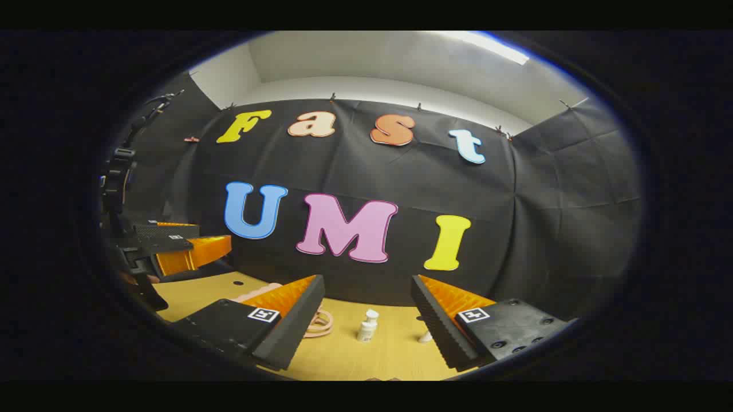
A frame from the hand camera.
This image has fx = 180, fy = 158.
How far back from the lens is the spot at pixel (350, 209)?
(A) 31 cm (B) 65 cm
=> B
does the spot at pixel (461, 149) sit further than 40 cm away from the lens
(A) Yes (B) No
=> A
Quick one: depth of the spot at pixel (433, 271)?
(A) 141 cm (B) 65 cm
=> B
